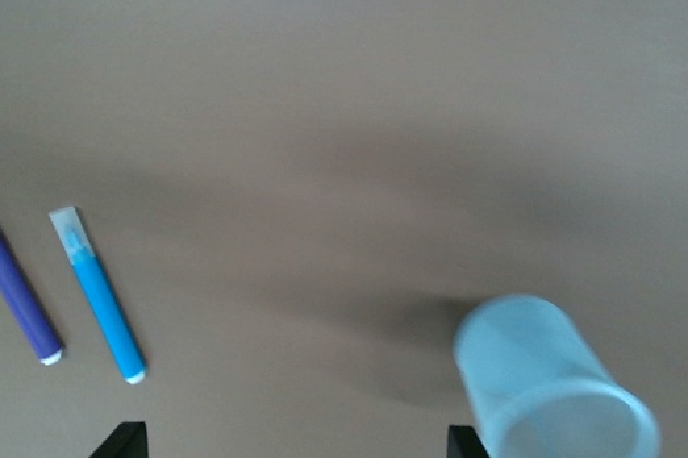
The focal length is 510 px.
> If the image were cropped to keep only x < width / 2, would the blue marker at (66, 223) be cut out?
no
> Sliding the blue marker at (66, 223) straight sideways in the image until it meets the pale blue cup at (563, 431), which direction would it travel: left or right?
right
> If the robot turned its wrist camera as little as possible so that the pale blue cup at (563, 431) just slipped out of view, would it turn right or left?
left
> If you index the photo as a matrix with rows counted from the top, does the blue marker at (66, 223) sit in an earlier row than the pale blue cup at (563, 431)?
yes
